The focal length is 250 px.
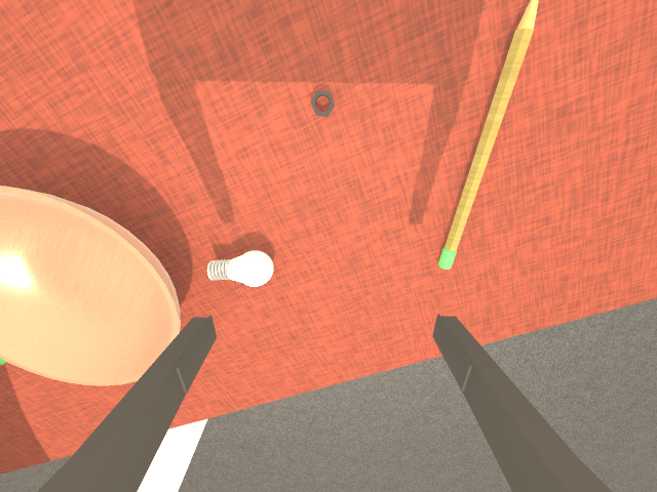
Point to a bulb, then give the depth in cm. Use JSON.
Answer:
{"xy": [243, 269], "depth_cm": 13.2}

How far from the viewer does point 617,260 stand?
0.153m

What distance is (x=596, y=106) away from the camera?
11.7 cm

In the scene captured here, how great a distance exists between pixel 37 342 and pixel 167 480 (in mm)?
325

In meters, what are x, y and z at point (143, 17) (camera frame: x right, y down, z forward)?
(-0.077, -0.095, 0.103)

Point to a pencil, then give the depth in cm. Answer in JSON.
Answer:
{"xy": [490, 130], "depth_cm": 11.5}

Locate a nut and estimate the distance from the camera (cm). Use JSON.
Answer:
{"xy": [314, 100], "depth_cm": 11.1}

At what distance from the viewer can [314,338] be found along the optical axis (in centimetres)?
18.0

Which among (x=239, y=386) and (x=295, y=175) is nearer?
(x=295, y=175)

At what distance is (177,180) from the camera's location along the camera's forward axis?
131 mm

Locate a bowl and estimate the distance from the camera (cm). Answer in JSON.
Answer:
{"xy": [79, 293], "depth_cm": 15.7}

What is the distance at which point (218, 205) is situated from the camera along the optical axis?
0.137 meters

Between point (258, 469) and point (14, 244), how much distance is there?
2.026m

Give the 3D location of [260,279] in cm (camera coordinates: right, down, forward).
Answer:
(-3.7, 1.8, 13.5)

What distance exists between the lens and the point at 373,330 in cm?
17.6

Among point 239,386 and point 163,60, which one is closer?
point 163,60

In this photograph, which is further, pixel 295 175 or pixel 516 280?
pixel 516 280

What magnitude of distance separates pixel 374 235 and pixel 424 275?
44mm

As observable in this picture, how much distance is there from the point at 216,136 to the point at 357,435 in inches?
67.57

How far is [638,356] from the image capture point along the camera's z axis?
3.719 feet

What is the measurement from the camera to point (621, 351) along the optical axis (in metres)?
1.119
